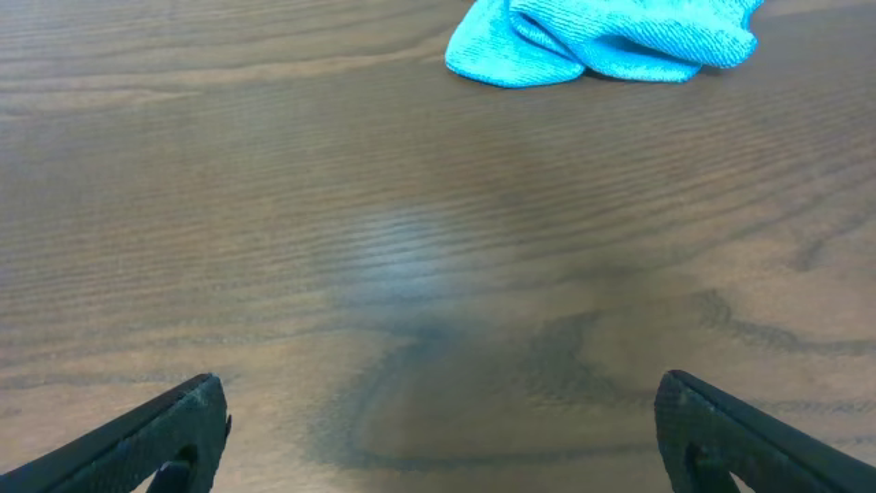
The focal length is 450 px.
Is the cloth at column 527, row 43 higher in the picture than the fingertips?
Yes.
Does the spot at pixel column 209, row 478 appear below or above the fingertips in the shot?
In the shot, the spot at pixel column 209, row 478 is below the fingertips.
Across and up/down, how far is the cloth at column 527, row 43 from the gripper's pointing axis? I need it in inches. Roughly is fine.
It's 2 in to the right and 3 in up.
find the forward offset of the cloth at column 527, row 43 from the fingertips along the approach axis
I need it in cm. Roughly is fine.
About 21 cm, forward only.
